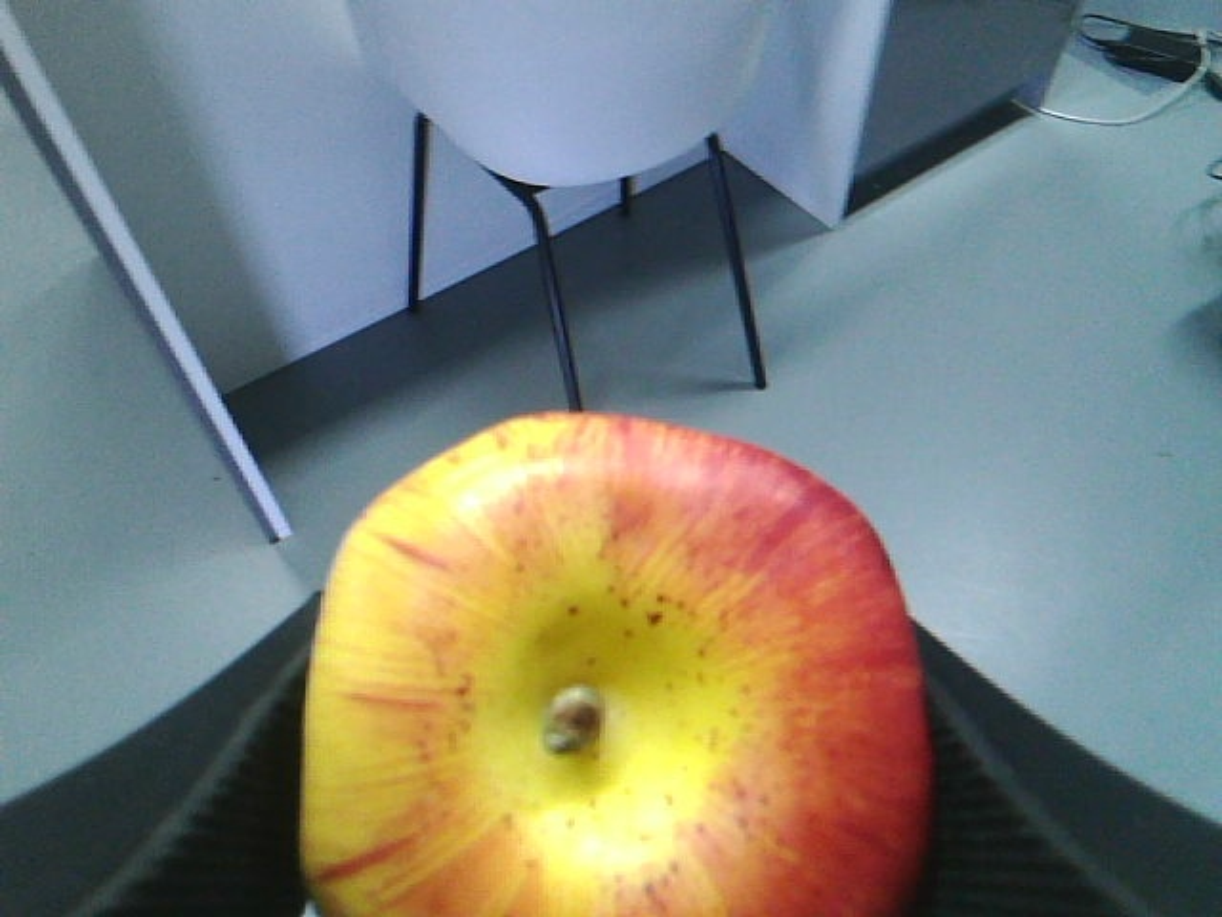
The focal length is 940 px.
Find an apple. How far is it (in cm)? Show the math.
Location: (621, 669)
Endpoints: (310, 664), (919, 664)
Size in pixels = 919 - 310 = 609 px
Real size ~ 6.0 cm
Distance = focal length * real size / size in pixels = 940 * 6.0 / 609 = 9.3 cm
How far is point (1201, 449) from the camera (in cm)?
148.6
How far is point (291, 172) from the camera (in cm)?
136.0
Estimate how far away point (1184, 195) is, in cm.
186.8
